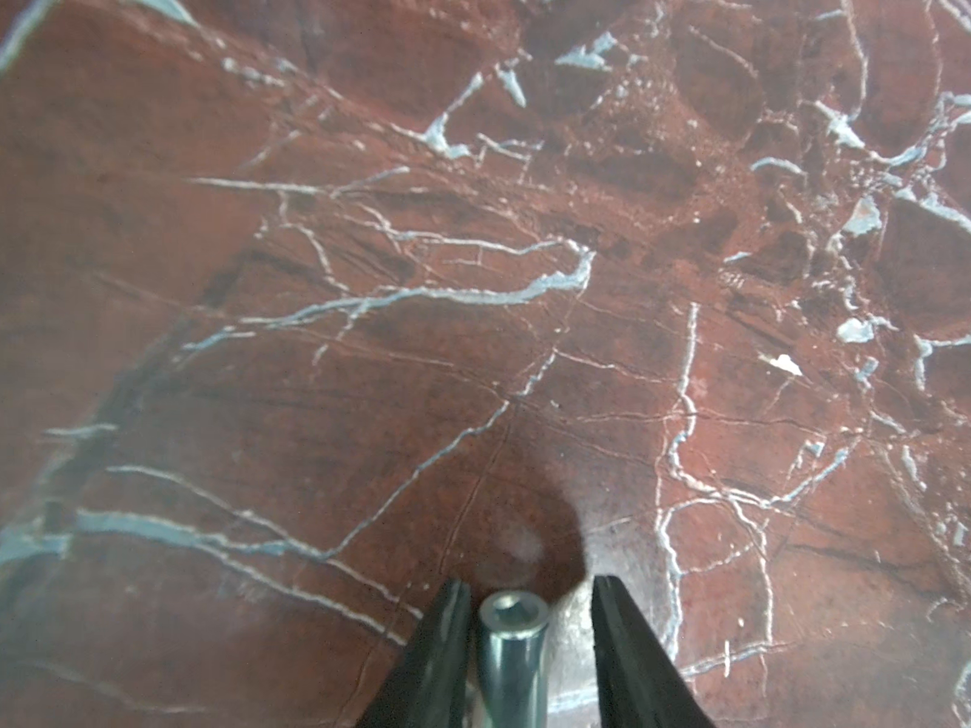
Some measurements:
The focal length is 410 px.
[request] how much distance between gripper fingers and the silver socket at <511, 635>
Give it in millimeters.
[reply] 10 millimeters
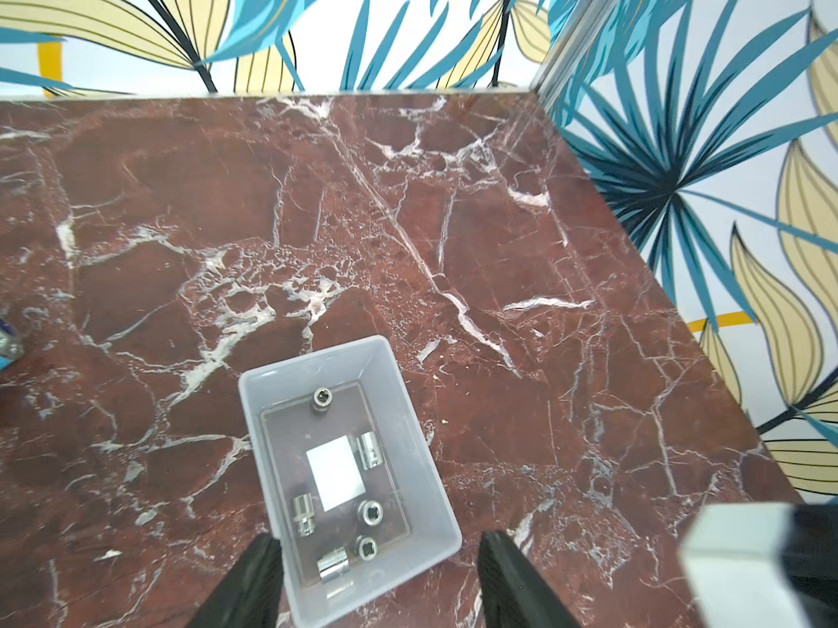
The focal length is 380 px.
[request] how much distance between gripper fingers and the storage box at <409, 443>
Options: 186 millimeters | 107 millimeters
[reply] 186 millimeters
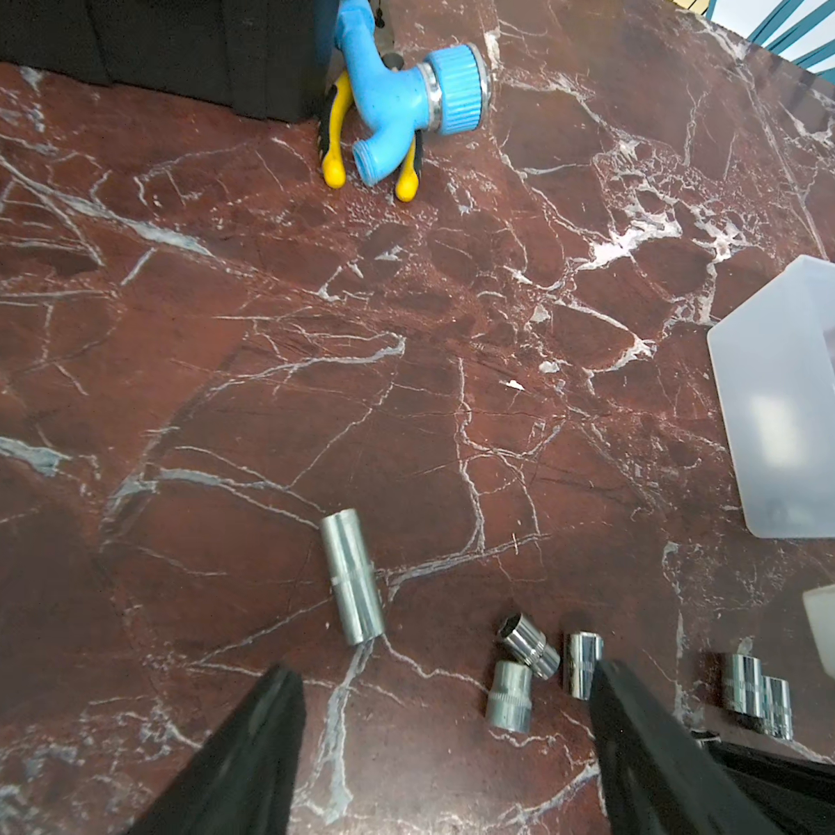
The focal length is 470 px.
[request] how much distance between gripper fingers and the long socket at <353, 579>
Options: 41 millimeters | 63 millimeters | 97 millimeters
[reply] 97 millimeters
